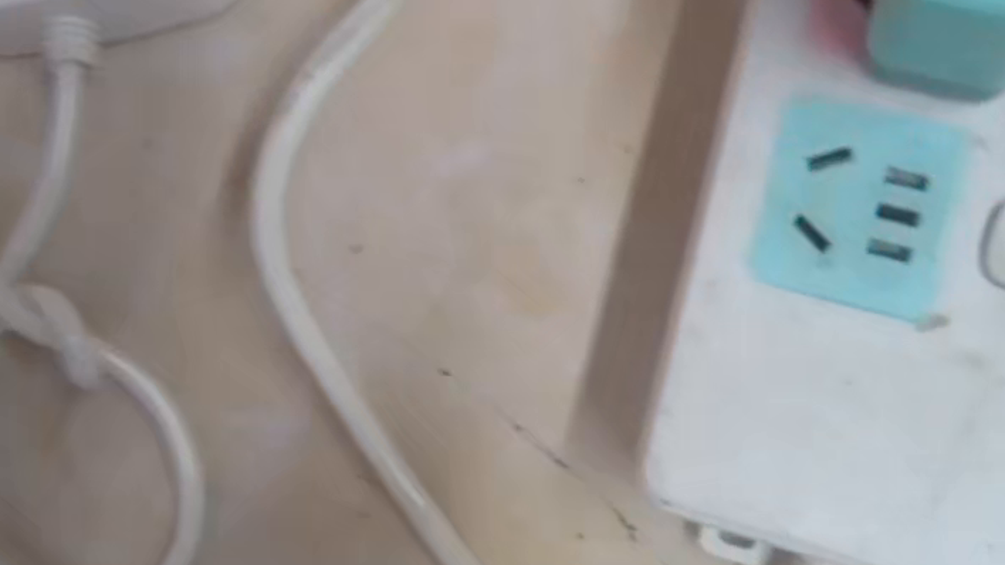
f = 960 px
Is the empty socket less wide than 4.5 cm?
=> Yes
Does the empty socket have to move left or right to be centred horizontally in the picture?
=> left
